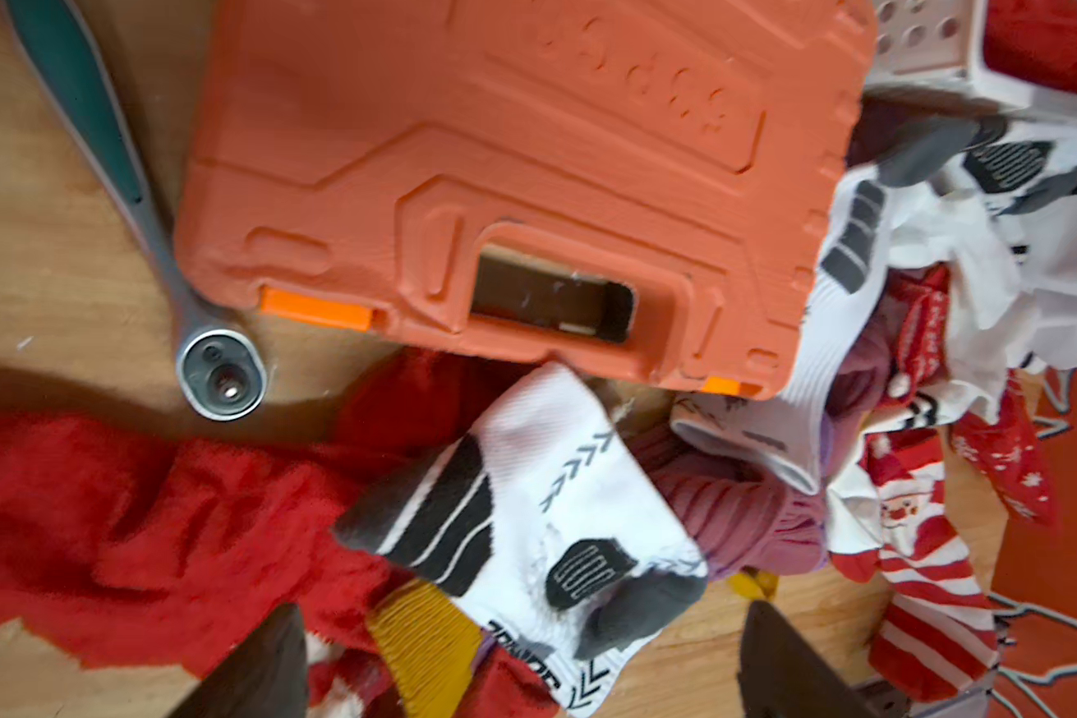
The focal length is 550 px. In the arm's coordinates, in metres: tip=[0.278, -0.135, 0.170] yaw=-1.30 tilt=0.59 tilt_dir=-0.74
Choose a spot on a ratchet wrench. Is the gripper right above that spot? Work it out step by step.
Ratchet wrench: at (89, 95)
Where the gripper would land: (337, 389)
Gap right in the picture ~ -0.070 m
Gap up in the picture ~ 0.100 m
Picture right, in the arm's axes = (cos(yaw), sin(yaw)) = (cos(-1.30), sin(-1.30)) = (0.267, -0.964)
Picture up, in the arm's axes = (-sin(yaw), cos(yaw)) = (0.964, 0.267)
Move = gap right * picture right + gap up * picture up = -0.070 * (0.267, -0.964) + 0.100 * (0.964, 0.267) = (0.078, 0.094) m
New position = tip + move = (0.278, -0.135) + (0.078, 0.094) = (0.356, -0.041) m
Length of the move = sqrt(0.078**2 + 0.094**2) = 0.122 m
Lined up (within 0.02 m)? 0.122 >= 0.02, so no
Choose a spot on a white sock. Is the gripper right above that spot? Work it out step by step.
White sock: at (542, 514)
Where the gripper would land: (337, 389)
Gap right in the picture ~ 0.071 m
Gap up in the picture ~ -0.050 m
Picture right, in the arm's axes = (cos(yaw), sin(yaw)) = (cos(-1.30), sin(-1.30)) = (0.267, -0.964)
Picture up, in the arm's axes = (-sin(yaw), cos(yaw)) = (0.964, 0.267)
Move = gap right * picture right + gap up * picture up = 0.071 * (0.267, -0.964) + (-0.050) * (0.964, 0.267) = (-0.029, -0.082) m
New position = tip + move = (0.278, -0.135) + (-0.029, -0.082) = (0.249, -0.217) m
Length of the move = sqrt((-0.029)**2 + (-0.082)**2) = 0.087 m
Lined up (within 0.02 m)? 0.087 >= 0.02, so no
